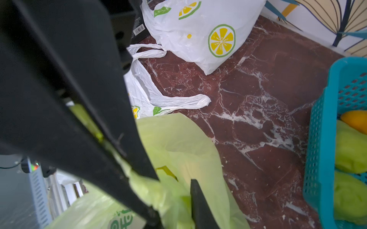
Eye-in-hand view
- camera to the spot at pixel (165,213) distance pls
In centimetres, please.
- 6.5 centimetres, roughly.
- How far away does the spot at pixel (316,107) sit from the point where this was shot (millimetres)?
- Roughly 262 millimetres from the viewpoint.
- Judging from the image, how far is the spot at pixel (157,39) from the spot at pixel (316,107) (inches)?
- Approximately 16.9 inches.
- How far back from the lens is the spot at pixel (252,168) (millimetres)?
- The spot at pixel (252,168) sits about 281 millimetres away.
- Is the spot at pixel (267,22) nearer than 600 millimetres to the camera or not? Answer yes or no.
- Yes.
